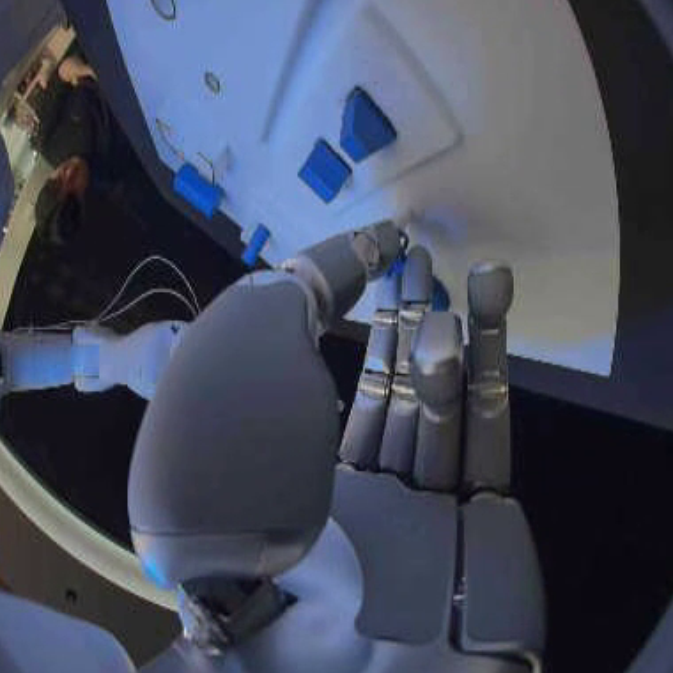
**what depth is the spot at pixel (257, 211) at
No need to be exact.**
Around 24 cm.

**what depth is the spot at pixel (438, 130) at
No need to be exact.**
Around 7 cm.

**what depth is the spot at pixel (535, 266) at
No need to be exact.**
Around 10 cm.

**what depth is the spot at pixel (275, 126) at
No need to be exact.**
Around 12 cm.

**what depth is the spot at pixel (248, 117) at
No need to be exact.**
Around 12 cm.

